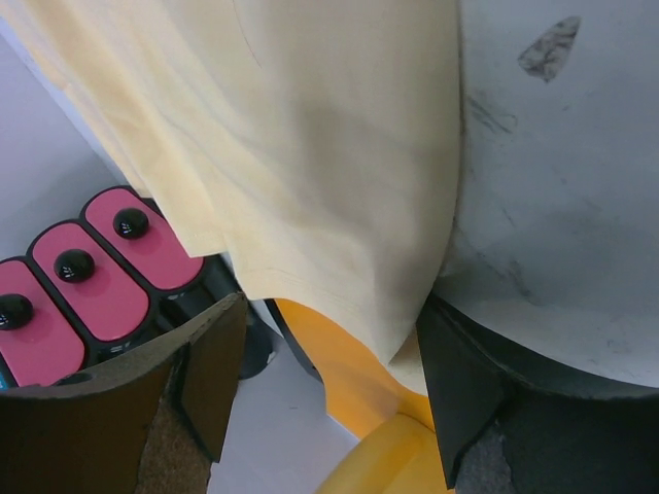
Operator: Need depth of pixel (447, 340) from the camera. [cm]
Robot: Its depth is about 10.9 cm.
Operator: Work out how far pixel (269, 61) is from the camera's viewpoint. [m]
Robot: 0.104 m from the camera.
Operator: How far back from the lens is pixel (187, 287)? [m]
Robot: Approximately 0.337 m.
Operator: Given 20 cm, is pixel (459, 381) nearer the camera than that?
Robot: Yep
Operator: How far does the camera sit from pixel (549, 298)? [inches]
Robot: It's 4.1 in away.
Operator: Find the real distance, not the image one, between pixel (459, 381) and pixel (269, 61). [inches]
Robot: Estimated: 3.7 in.
